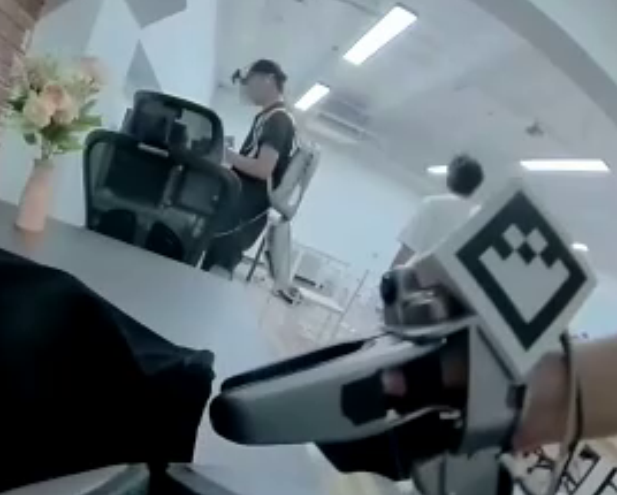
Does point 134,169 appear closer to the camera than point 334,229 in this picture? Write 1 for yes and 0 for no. 1
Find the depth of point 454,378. 16 cm
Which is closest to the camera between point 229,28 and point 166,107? point 166,107
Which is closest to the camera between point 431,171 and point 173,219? point 173,219
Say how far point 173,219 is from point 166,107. 34 cm
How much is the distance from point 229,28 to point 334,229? 300 cm
